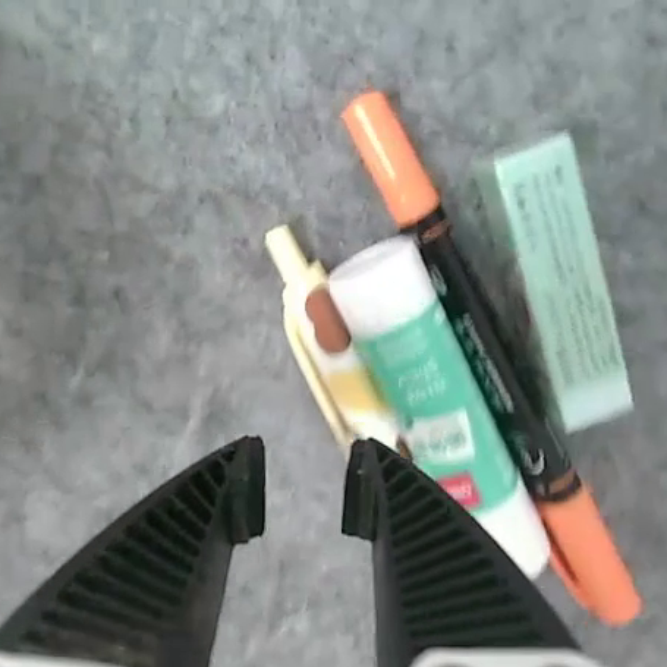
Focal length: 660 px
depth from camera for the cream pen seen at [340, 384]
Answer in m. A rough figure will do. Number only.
0.15

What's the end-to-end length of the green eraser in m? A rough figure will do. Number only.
0.06

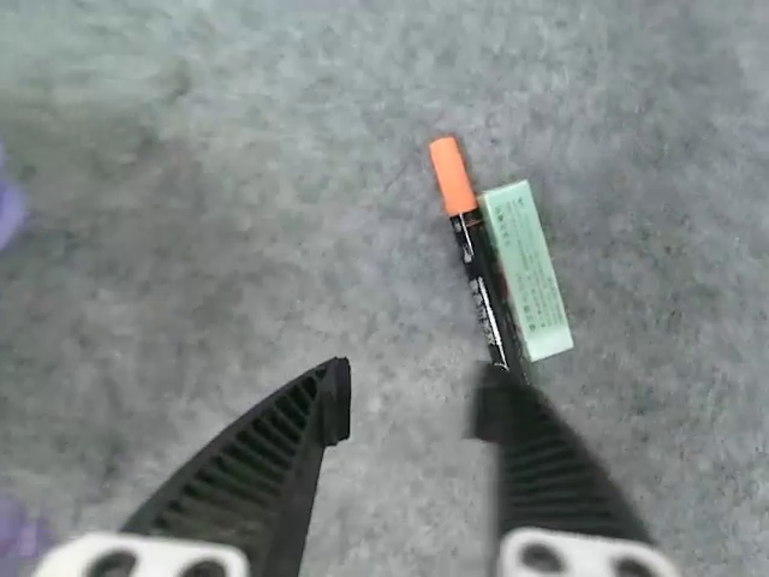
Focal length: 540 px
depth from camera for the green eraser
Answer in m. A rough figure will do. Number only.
0.20

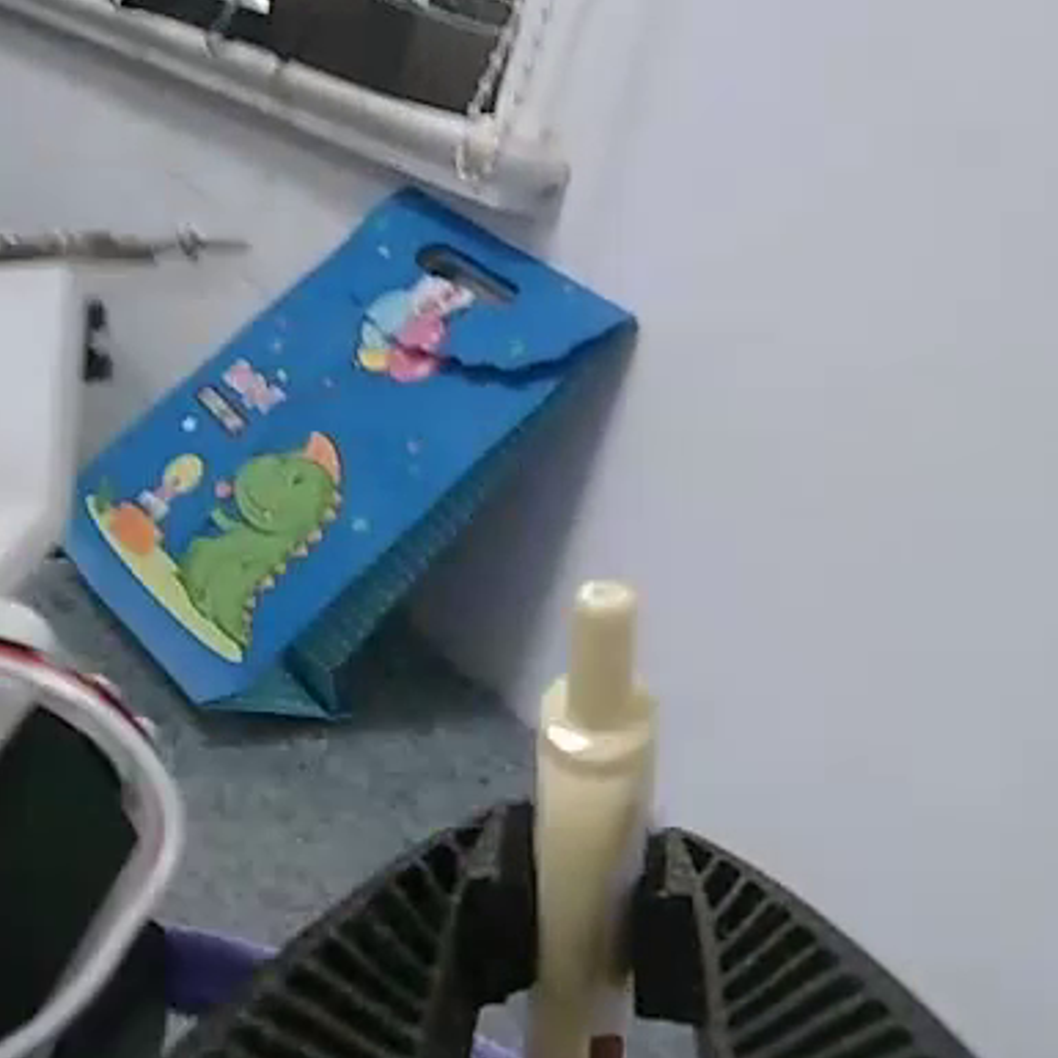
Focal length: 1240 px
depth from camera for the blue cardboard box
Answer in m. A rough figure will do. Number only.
0.60

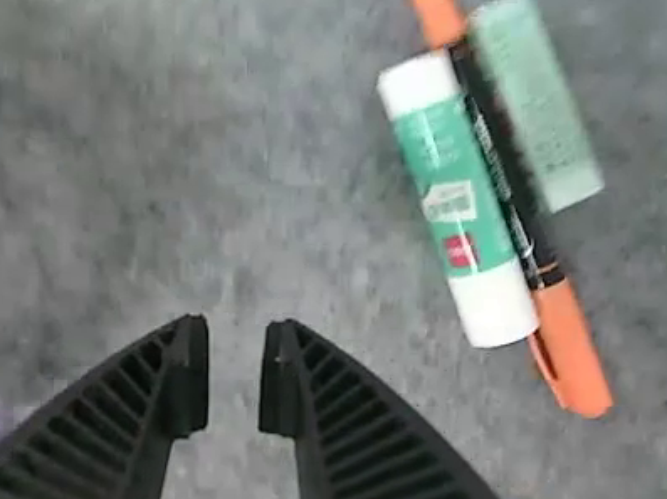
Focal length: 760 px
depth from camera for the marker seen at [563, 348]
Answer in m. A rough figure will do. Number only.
0.22

